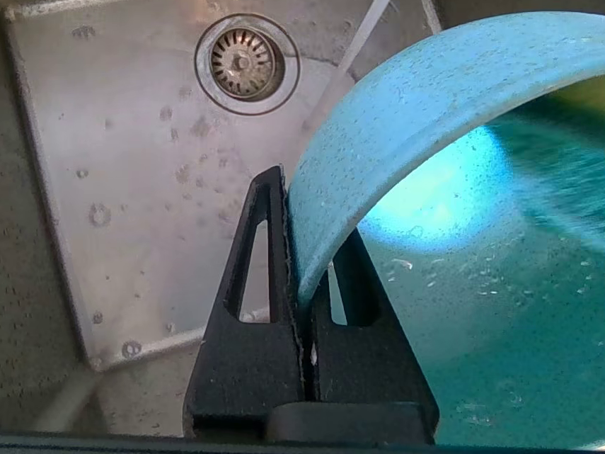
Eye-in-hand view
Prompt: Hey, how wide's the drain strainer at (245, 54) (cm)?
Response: 11.7

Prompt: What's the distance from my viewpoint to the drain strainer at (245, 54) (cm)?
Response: 52.0

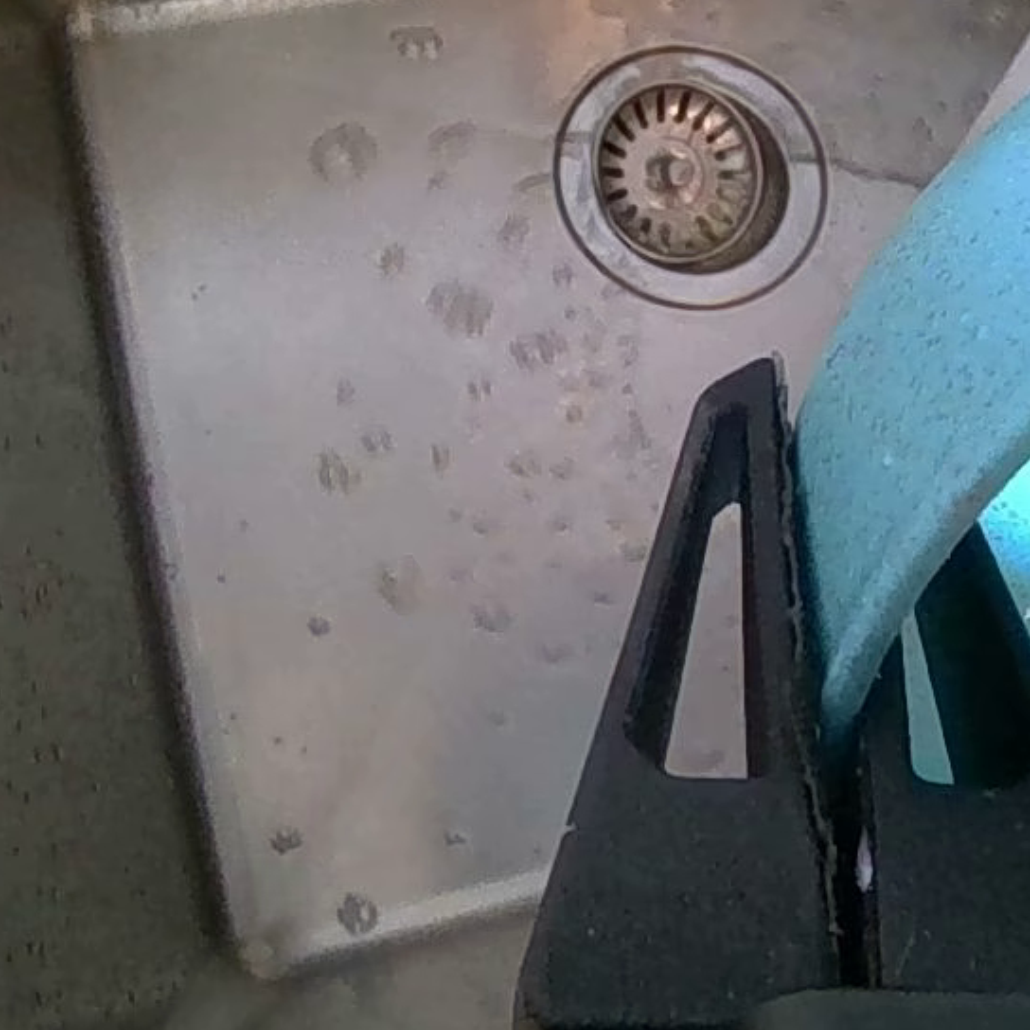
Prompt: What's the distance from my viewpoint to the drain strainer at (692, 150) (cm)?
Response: 53.6

